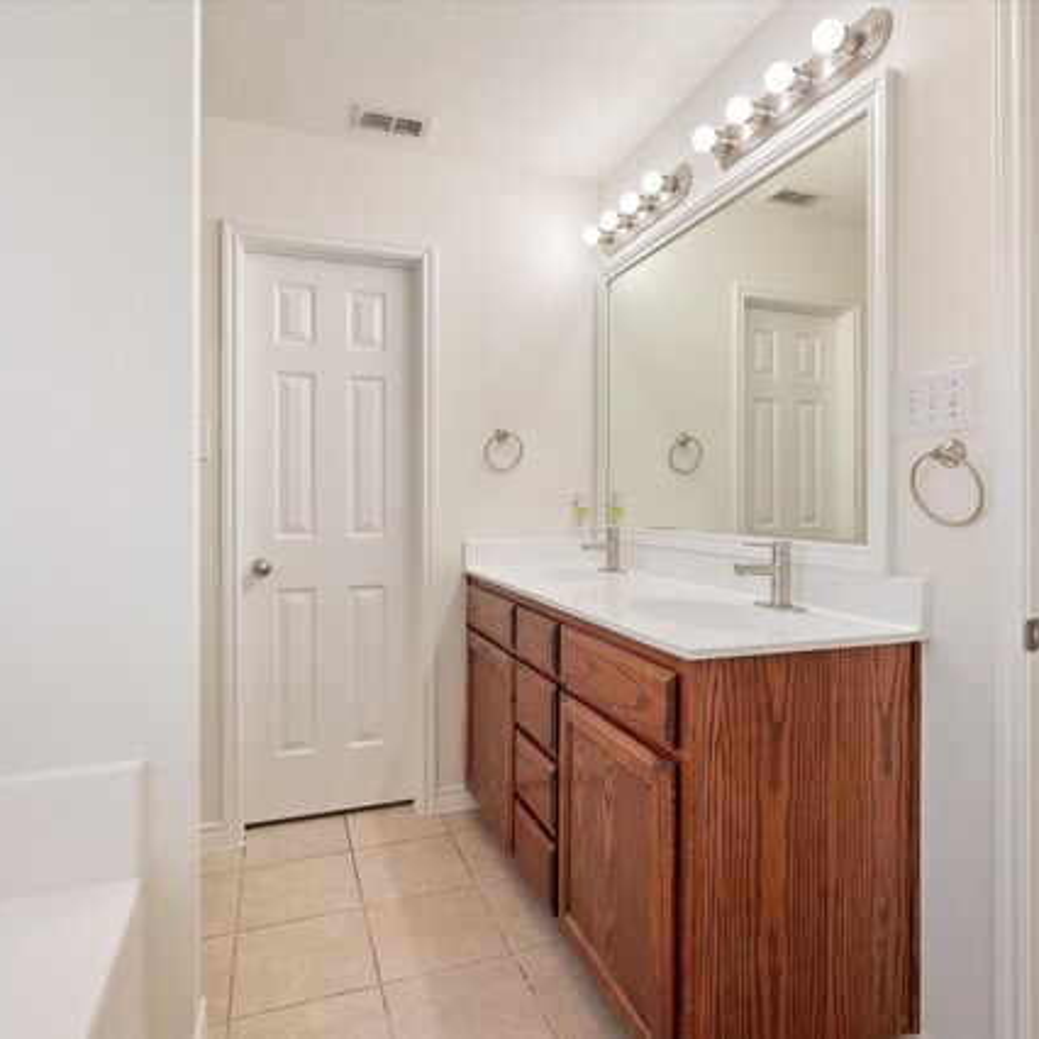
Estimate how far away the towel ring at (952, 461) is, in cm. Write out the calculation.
Edges: (929, 448), (969, 526)
Real size ≈ 16.2 cm
Apparent size = √((969 − 929)² + (526 − 448)²) = 88 px
Focal length ≈ 690 px
Distance = focal length × real size / apparent size = 690 × 16.2 / 88 = 127.0 cm
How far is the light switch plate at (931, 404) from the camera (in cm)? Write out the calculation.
Edges: (897, 400), (977, 400)
Real size ≈ 15.5 cm
Apparent size = 977 − 897 = 80 px
Distance = focal length × real size / apparent size = 690 × 15.5 / 80 = 133.7 cm
